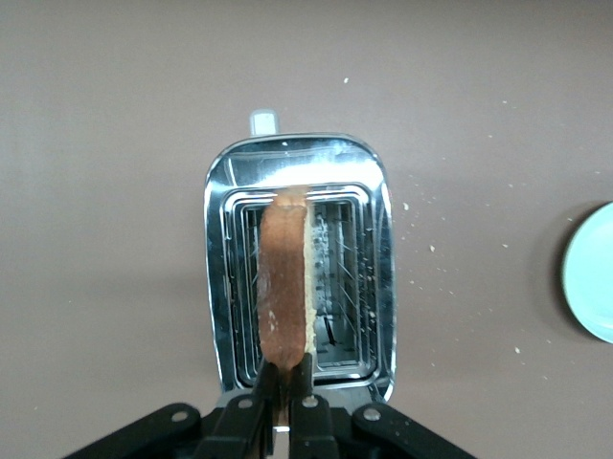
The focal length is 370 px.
Of the two, the spot at pixel (x=586, y=43) and the spot at pixel (x=382, y=236), which is closest to the camera? Answer: The spot at pixel (x=382, y=236)
Work out how far the spot at pixel (x=280, y=152) is from the spot at pixel (x=586, y=43). Measure in millimeters. Answer: 468 mm
Give me the range from the camera to the spot at pixel (x=111, y=205). Measure in millimeters. Answer: 469 mm
What's the z-distance of the spot at pixel (x=255, y=243) from the camera, in millimeters? Answer: 299 mm
What's the range from the camera to the spot at pixel (x=280, y=152), in millimeters? Answer: 291 mm
Would you say the spot at pixel (x=29, y=215) lies more than 1000 mm from where the camera is? Answer: No
